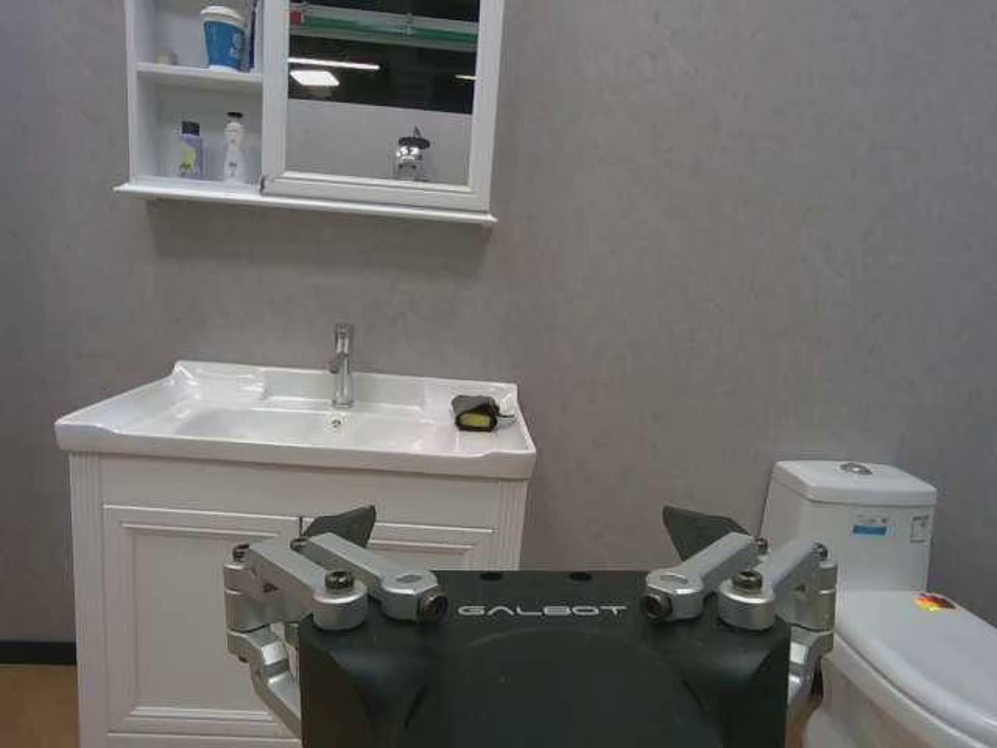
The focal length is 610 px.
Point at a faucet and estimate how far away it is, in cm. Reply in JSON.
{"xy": [340, 366], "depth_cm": 135.1}
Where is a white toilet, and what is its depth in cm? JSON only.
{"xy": [912, 663], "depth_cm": 115.4}
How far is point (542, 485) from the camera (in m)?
1.531
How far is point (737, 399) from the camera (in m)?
1.539
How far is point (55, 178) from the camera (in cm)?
132.6
